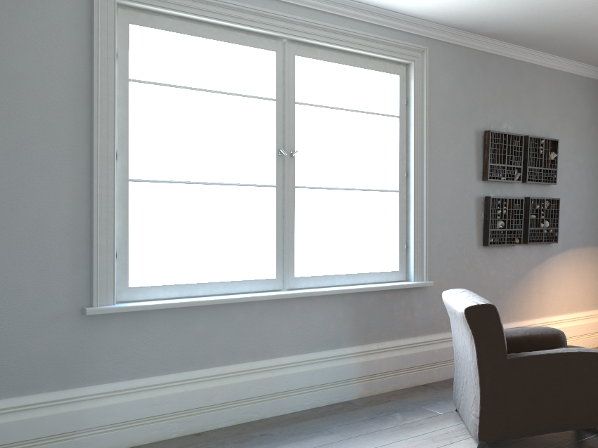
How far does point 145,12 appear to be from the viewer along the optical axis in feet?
11.5

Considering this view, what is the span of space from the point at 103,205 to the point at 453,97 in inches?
118

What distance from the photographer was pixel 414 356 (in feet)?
15.4

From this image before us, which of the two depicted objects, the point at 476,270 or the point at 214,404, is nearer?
the point at 214,404

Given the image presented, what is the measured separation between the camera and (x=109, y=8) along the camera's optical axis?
10.9 feet

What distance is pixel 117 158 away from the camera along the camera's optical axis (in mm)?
3393

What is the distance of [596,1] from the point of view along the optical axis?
4330 millimetres

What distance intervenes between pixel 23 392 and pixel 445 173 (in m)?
3.39

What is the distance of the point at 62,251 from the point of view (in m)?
3.18

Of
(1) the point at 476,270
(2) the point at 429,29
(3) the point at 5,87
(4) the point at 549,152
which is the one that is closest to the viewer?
(3) the point at 5,87

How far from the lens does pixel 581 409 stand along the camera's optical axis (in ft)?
10.9

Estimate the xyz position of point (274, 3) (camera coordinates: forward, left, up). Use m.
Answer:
(3.97, 0.16, 1.41)

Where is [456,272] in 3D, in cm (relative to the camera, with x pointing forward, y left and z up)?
(504, -126, -39)

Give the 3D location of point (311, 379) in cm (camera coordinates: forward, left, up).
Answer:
(410, -8, -102)

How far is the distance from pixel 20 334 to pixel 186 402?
1011mm

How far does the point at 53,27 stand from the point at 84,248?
3.77 feet

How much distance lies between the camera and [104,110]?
3.29 metres

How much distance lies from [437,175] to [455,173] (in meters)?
0.21

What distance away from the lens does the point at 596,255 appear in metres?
6.31

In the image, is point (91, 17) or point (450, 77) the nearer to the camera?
point (91, 17)

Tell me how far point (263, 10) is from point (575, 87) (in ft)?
11.9

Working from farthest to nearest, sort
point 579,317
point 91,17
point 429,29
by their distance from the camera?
point 579,317
point 429,29
point 91,17
